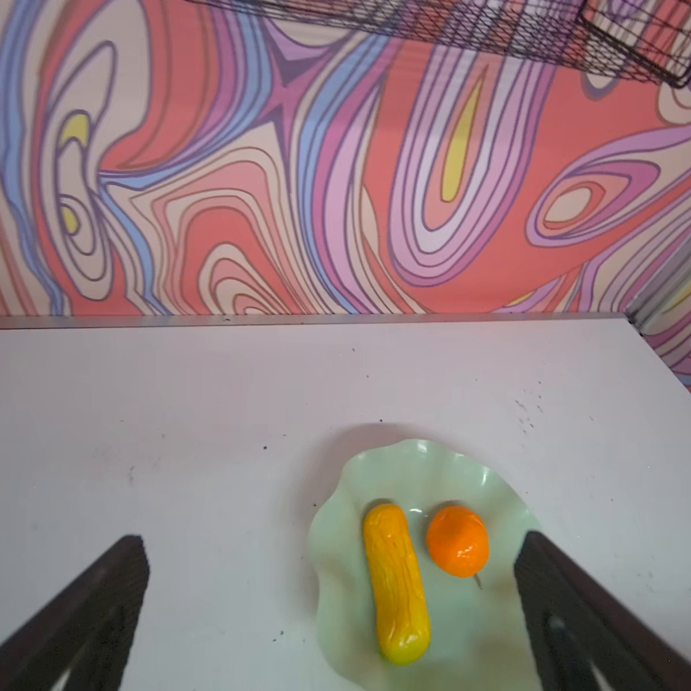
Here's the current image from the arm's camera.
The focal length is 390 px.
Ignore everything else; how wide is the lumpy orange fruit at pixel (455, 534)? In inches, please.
I'd estimate 2.3 in.

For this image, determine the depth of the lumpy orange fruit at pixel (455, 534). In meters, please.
0.371 m or so.

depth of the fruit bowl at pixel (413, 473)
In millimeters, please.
Roughly 416 mm.

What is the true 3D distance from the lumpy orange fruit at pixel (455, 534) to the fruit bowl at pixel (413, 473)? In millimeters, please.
Approximately 68 mm.

